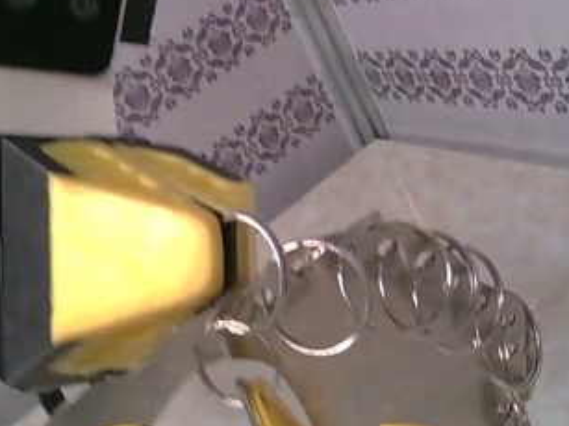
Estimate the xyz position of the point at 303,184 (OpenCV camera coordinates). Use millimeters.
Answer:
(23, -37, 931)

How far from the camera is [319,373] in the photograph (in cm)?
15.4

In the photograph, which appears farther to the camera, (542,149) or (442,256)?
(542,149)

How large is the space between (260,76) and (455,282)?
753mm

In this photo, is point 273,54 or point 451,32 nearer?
point 451,32

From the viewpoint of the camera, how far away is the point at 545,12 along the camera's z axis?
641 mm

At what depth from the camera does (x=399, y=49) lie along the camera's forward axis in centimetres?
83.4

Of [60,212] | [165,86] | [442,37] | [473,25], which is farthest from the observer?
[165,86]

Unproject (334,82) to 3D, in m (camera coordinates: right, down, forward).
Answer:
(0.063, -0.167, 0.930)

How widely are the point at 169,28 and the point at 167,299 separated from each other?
0.716 meters

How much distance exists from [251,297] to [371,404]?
1.38 inches

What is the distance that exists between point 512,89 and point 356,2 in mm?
217

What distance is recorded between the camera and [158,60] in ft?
2.668

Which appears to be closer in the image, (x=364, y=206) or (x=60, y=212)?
(x=60, y=212)

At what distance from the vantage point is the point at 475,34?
2.386 ft

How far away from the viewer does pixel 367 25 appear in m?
0.850

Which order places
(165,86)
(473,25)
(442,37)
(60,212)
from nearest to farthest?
(60,212) < (473,25) < (442,37) < (165,86)

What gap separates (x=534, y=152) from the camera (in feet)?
2.473

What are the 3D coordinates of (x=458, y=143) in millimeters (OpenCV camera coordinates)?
(200, -81, 845)

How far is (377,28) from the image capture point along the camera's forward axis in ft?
2.765

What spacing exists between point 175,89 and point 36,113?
0.639 metres

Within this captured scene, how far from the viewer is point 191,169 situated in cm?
18.3
